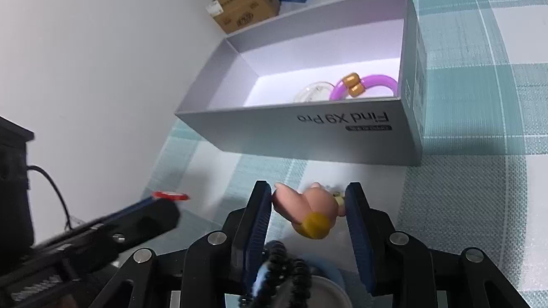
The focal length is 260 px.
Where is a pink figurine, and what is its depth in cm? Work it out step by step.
Location: (313, 211)
Edge pixels: (288, 186), (333, 226)
Apparent size = √((333 - 288)² + (226 - 186)²) = 60 px
Real size ≈ 2.8 cm
Distance from the camera = focal length × real size / apparent size = 260 × 2.8 / 60 = 12.1 cm
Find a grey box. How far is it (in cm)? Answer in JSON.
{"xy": [363, 123], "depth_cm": 11.9}
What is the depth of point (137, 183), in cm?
84.6
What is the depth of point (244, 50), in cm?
24.7
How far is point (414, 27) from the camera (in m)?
0.140
